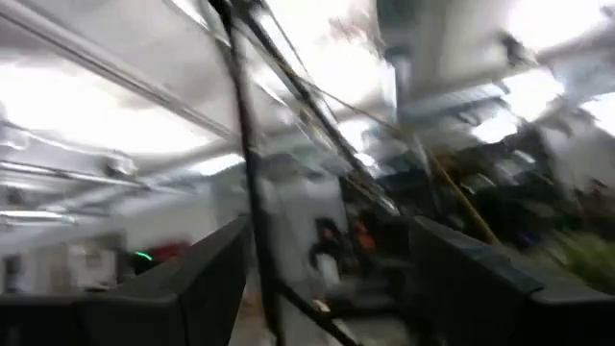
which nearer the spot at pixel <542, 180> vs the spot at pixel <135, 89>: the spot at pixel <135, 89>
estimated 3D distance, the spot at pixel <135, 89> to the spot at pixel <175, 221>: 7.9ft
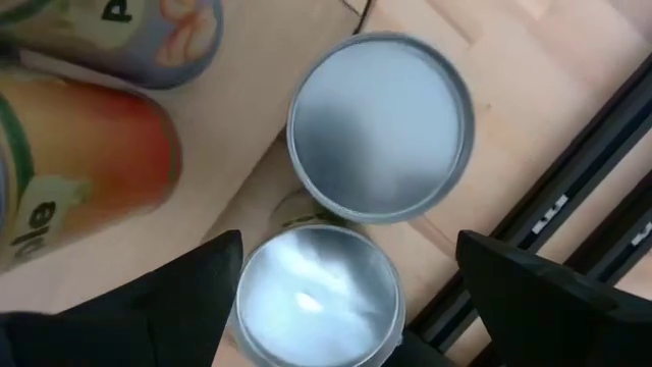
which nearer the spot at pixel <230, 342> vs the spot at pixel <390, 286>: the spot at pixel <390, 286>
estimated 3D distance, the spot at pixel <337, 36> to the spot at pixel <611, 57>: 0.6ft
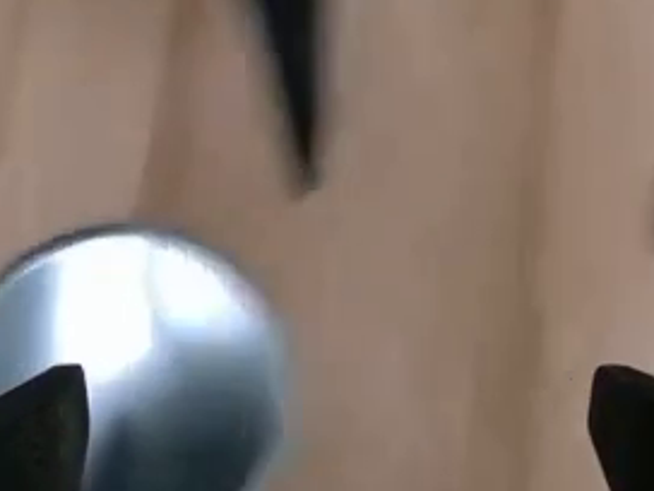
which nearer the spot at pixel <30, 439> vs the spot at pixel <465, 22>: the spot at pixel <30, 439>
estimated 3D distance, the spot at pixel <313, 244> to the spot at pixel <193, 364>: 0.2ft
